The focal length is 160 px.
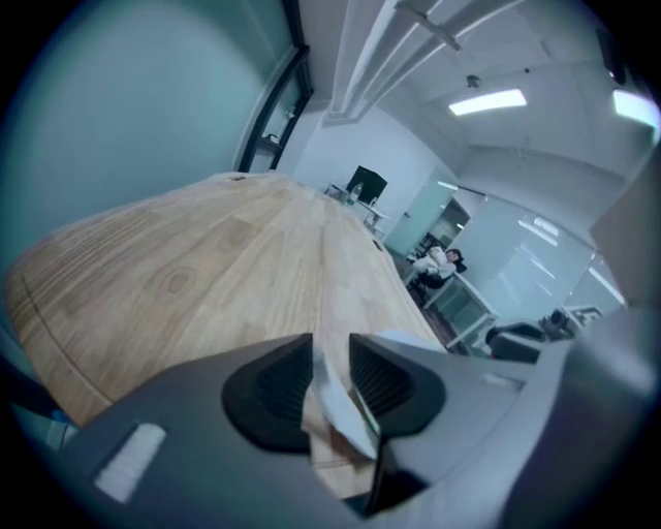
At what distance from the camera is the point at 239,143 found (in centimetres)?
98.4

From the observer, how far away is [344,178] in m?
3.106

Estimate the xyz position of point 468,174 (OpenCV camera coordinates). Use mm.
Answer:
(3479, -2148, 2933)

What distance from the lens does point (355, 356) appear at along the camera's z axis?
9.5cm

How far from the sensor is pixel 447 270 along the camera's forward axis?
197.0cm

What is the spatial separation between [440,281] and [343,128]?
3367 mm

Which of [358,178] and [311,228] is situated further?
[358,178]

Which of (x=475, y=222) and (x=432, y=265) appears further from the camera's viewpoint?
(x=475, y=222)

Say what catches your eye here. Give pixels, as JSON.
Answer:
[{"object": "wet wipe", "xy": [336, 398]}]

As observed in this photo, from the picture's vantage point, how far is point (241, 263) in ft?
0.739

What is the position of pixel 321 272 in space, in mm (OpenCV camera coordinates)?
(-22, 29, 318)

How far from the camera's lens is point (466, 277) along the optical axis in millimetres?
2414

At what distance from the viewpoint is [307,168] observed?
2.938m

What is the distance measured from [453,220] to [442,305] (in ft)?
7.605

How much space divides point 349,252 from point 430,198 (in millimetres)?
4101

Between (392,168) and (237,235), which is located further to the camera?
(392,168)

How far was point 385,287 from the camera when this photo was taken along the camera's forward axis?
407mm

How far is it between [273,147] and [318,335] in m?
2.146
